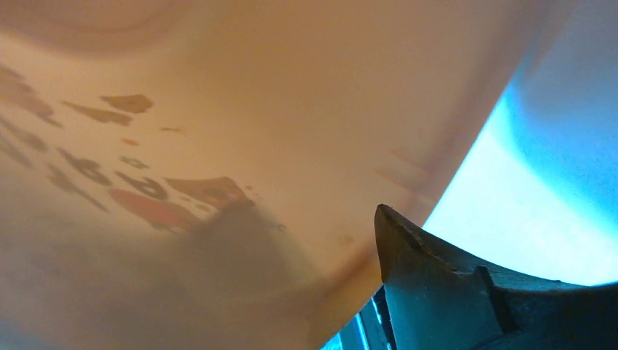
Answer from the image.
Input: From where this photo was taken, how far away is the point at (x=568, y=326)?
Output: ~4.3 centimetres
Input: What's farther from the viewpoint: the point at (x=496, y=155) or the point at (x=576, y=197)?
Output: The point at (x=496, y=155)
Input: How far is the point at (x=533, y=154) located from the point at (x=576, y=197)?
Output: ~3.0 centimetres
